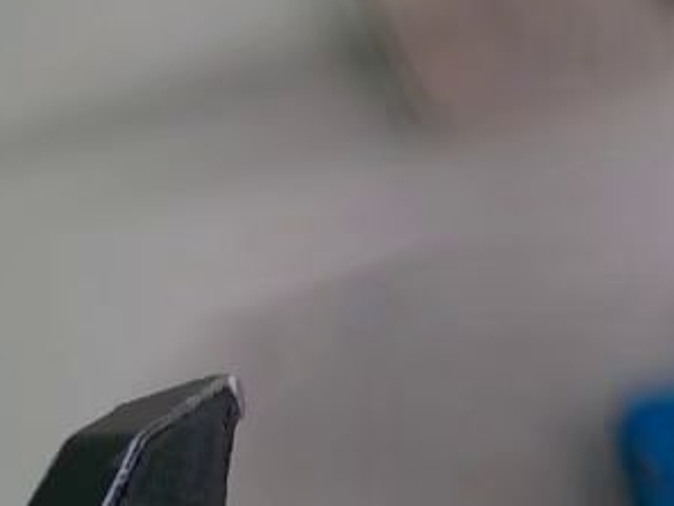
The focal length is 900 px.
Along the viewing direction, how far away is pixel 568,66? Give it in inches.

about 6 inches

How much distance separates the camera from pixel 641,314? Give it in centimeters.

about 14 centimeters

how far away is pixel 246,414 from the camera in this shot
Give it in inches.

about 5 inches

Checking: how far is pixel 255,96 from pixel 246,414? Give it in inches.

about 2 inches

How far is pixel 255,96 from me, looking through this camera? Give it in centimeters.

about 15 centimeters

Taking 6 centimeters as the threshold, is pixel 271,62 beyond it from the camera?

yes

